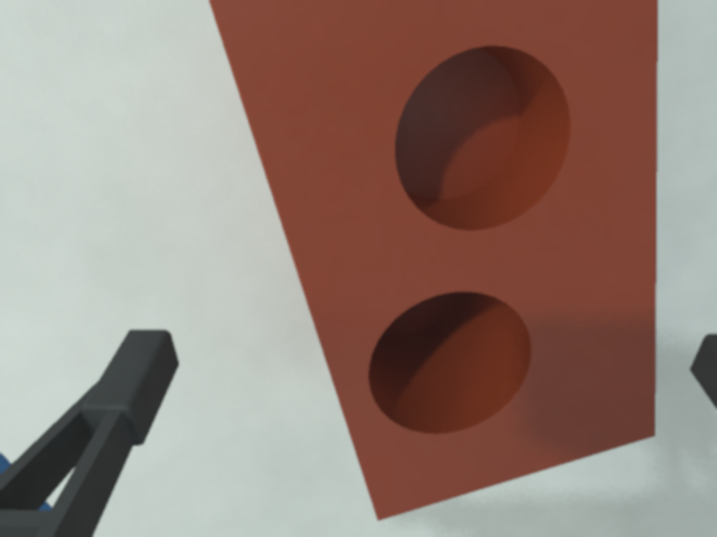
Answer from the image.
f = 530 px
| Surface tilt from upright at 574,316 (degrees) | 90 |
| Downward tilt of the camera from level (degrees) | 65 |
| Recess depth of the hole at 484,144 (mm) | 25 |
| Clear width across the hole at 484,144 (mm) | 38 |
